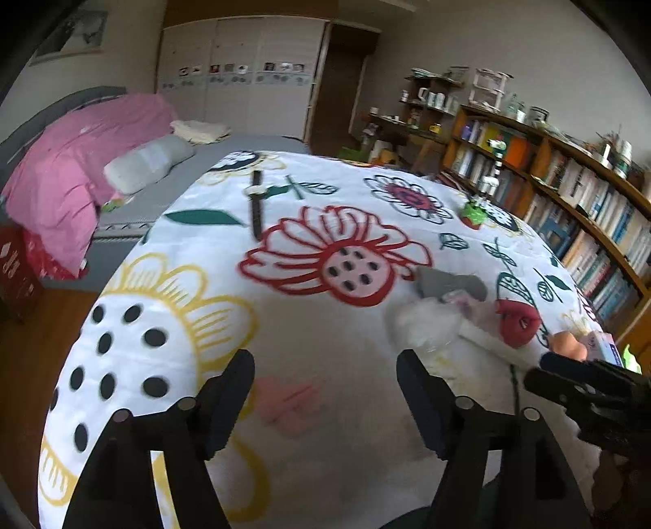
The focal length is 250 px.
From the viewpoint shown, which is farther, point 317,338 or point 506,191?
point 506,191

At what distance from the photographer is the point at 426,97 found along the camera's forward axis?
1654mm

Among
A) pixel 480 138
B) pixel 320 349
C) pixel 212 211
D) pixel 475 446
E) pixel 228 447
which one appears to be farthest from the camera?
pixel 480 138

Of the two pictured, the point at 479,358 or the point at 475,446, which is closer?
the point at 475,446

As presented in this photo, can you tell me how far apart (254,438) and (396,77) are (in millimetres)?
3928

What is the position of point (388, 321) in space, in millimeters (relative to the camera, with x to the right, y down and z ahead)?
(50, 28, 199)

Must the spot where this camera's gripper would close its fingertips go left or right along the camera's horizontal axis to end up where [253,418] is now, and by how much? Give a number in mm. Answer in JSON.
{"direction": "left", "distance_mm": 43}

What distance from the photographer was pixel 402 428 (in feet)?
0.453

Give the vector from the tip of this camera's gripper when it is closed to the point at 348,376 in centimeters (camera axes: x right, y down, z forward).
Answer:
(1.4, 2.5, 2.9)

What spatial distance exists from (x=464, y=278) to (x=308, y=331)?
163 mm

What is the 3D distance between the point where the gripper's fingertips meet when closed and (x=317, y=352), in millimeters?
41

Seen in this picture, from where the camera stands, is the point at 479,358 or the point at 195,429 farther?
the point at 479,358

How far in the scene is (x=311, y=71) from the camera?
2.365m

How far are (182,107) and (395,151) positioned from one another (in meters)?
2.913

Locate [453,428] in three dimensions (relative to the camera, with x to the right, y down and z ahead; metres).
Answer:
(0.041, 0.046, 0.064)

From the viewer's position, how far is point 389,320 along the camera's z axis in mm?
200

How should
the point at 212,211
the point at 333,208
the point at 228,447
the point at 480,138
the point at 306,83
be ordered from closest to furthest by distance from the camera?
the point at 228,447 < the point at 212,211 < the point at 333,208 < the point at 480,138 < the point at 306,83

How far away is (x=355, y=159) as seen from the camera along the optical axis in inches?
105.66

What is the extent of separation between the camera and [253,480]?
10.2 cm

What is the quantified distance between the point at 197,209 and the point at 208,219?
31 millimetres

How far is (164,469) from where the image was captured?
91 mm

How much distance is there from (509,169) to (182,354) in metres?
1.597

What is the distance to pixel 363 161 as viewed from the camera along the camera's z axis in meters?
2.679

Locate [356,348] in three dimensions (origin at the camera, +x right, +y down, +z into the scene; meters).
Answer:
(0.021, 0.044, 0.177)

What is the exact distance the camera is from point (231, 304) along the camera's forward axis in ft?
0.603

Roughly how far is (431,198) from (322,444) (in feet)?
1.413

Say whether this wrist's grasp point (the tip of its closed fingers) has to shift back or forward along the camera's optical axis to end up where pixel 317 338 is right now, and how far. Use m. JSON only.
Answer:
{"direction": "forward", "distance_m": 0.047}
